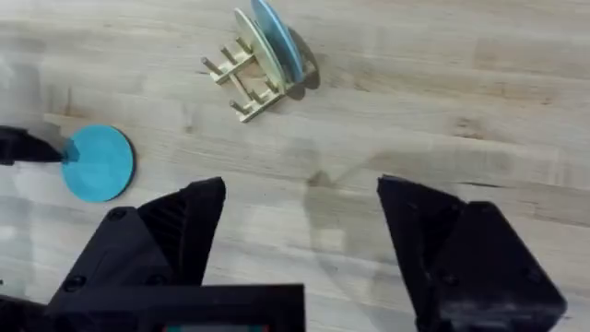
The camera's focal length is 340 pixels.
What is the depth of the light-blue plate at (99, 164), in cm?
50.6
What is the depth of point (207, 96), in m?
0.489
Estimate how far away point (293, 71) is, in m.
0.394
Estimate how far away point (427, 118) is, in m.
0.447
